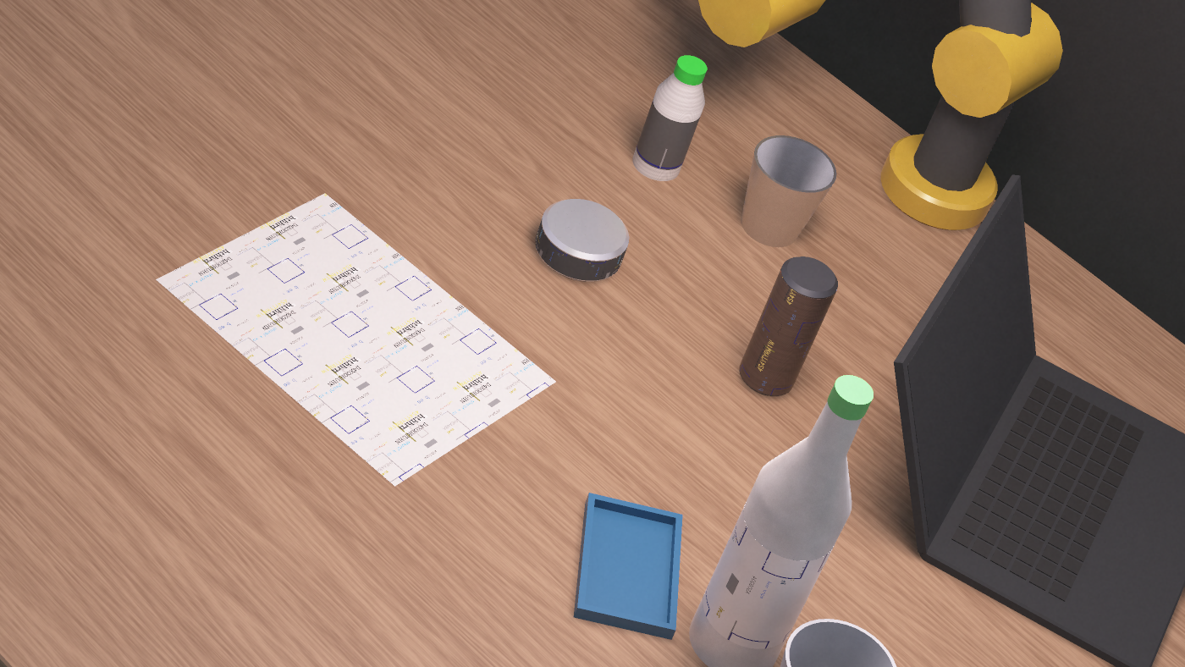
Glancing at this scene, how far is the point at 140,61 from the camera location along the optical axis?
2.233m

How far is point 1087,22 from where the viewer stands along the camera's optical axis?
240.6cm

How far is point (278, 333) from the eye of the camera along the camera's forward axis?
2017 millimetres

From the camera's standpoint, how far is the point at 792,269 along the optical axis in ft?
6.720

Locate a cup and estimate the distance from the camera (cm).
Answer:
(785, 189), 221.7 cm

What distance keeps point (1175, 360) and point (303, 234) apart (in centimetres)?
88.0

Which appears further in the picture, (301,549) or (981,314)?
(981,314)

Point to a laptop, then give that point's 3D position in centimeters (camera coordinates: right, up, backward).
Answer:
(1037, 463), at (41.1, -12.0, -213.4)

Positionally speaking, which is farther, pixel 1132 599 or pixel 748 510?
pixel 1132 599

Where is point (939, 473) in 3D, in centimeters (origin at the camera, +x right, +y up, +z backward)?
(30.4, -12.3, -202.5)

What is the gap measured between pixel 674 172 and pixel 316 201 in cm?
37.4

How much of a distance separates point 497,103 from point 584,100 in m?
0.097

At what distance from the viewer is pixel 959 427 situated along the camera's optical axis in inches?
81.10

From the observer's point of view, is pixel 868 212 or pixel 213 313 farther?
pixel 868 212

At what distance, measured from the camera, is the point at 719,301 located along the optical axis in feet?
7.219

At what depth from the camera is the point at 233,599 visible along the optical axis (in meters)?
1.796

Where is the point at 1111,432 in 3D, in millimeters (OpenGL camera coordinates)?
(492, -94, -2192)

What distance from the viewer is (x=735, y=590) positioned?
1814 millimetres

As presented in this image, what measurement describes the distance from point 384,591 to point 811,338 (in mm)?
476
